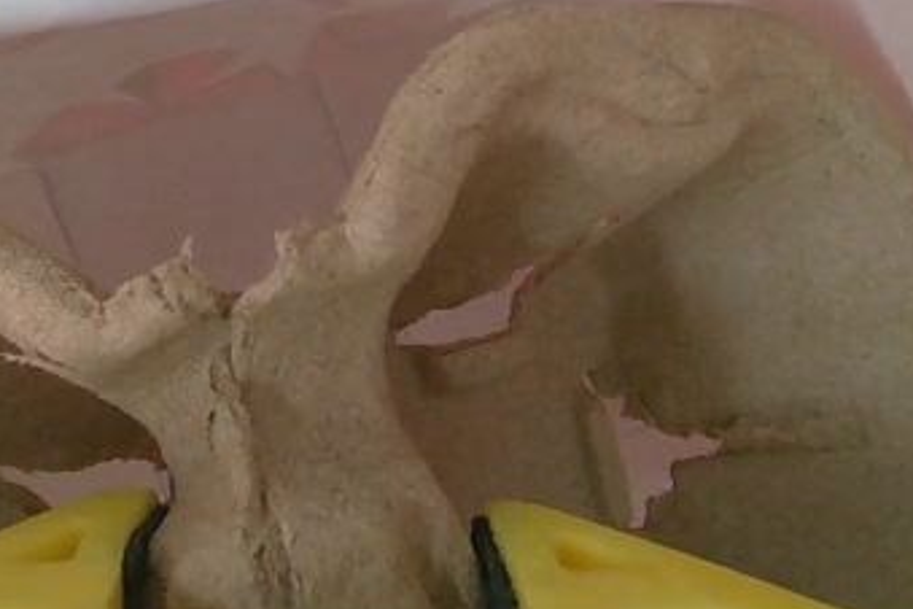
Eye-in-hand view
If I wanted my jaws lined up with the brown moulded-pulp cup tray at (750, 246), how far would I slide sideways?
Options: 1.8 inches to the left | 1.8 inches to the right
1.8 inches to the right

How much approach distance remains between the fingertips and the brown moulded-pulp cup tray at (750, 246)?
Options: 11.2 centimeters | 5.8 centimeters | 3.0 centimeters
3.0 centimeters

